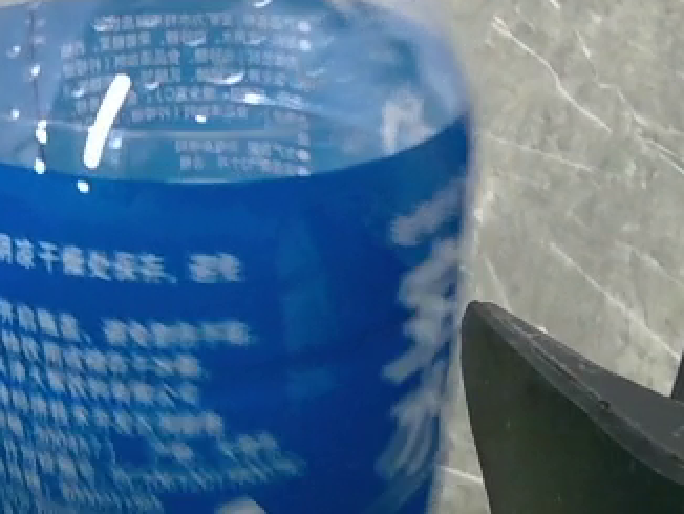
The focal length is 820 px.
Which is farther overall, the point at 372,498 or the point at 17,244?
the point at 372,498

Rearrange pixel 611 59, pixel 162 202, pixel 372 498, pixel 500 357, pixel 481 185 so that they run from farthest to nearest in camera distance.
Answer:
pixel 611 59, pixel 481 185, pixel 500 357, pixel 372 498, pixel 162 202

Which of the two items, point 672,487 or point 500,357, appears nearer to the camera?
point 672,487

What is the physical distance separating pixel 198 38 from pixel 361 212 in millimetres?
22

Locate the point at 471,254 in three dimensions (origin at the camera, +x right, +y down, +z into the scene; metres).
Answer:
(0.074, -0.002, 0.488)

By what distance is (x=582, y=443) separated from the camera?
0.097m

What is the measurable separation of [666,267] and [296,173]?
0.461 metres

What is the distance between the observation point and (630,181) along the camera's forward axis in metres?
0.517

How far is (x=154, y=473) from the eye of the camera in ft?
0.255

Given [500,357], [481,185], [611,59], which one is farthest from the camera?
[611,59]

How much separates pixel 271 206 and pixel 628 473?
0.045 metres

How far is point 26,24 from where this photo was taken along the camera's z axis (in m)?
0.074

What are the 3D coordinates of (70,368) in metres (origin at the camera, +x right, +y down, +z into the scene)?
(-0.025, 0.010, 0.073)

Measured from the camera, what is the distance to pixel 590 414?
96 mm

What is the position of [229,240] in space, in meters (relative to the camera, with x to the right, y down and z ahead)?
(-0.010, -0.001, 0.070)

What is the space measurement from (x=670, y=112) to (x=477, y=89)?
0.123 meters

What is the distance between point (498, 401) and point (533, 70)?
45.8 cm

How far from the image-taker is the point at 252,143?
0.072 m

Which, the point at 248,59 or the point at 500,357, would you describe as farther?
the point at 500,357

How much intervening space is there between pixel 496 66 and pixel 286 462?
0.504 meters

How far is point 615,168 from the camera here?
520 mm

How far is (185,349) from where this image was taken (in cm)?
7.3

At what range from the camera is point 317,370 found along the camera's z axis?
78 mm
